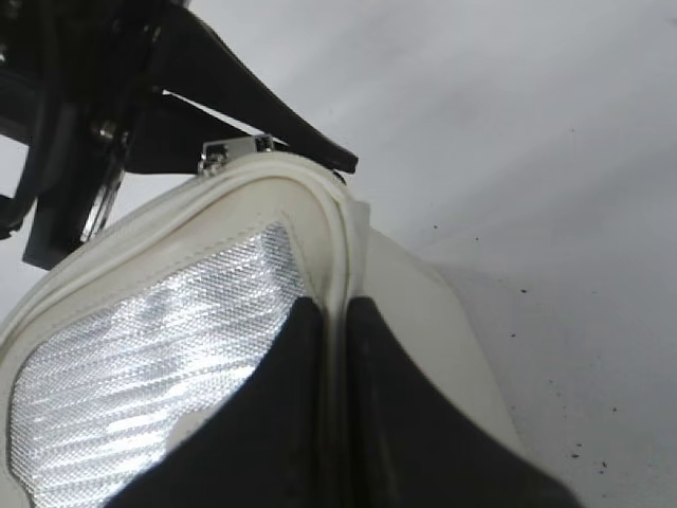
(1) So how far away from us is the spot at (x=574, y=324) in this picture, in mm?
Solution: 216
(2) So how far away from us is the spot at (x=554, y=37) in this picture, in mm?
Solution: 238
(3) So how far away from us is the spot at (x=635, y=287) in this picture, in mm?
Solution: 208
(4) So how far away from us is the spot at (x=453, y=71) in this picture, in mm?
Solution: 261
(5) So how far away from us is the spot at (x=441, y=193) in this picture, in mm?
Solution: 254
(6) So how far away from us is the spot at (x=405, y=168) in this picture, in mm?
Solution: 266
